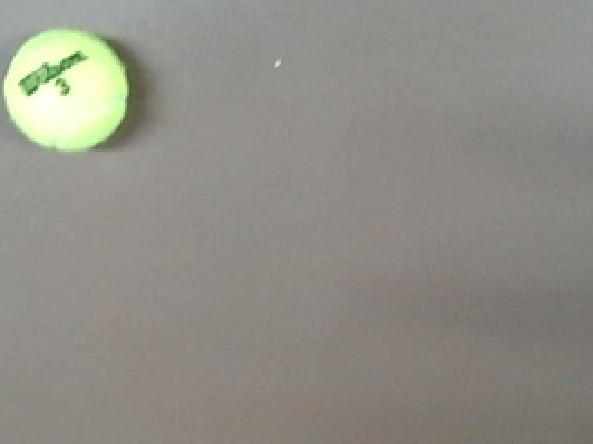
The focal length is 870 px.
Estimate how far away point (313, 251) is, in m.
0.55
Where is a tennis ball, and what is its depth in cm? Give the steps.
Position in the image: (65, 81)
Opposite edges: (5, 90), (128, 90)
Apparent span = 128 − 5 = 123 px
Actual span ≈ 6.8 cm
Depth = focal length × actual span ÷ apparent span = 870 × 6.8 ÷ 123 = 48.1 cm
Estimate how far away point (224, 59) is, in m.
0.52
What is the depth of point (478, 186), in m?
0.54
